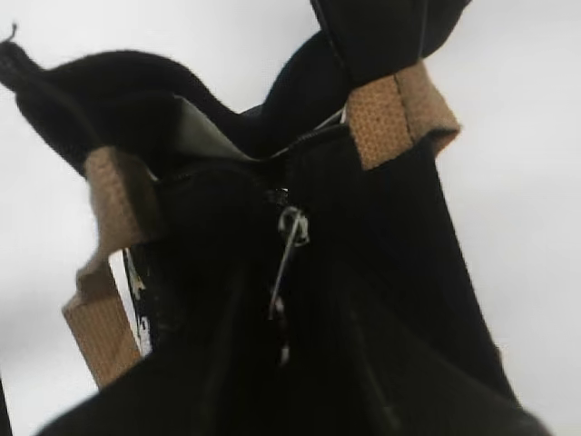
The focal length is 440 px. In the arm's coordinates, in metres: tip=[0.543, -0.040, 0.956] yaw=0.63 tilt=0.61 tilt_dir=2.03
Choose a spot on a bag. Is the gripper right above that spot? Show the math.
Bag: pixel (245, 291)
Going straight down, the gripper lands at: (252, 286)
Offset right in the image ≈ -0.012 m
Offset up in the image ≈ 0.002 m
Image right, in the arm's axes = (cos(yaw), sin(yaw)) = (cos(0.63), sin(0.63)) = (0.808, 0.589)
Image up, in the arm's axes = (-sin(yaw), cos(yaw)) = (-0.589, 0.808)
Move = offset right * image right + offset up * image up = -0.012 * (0.808, 0.589) + 0.002 * (-0.589, 0.808) = (-0.011, -0.005) m
Goal = tip + move = (0.543, -0.040) + (-0.011, -0.005) = (0.532, -0.045) m
Distance to move = sqrt((-0.011)^2 + (-0.005)^2) = 0.012 m
Lined up (within 0.02 m)? 0.012 < 0.02, so yes
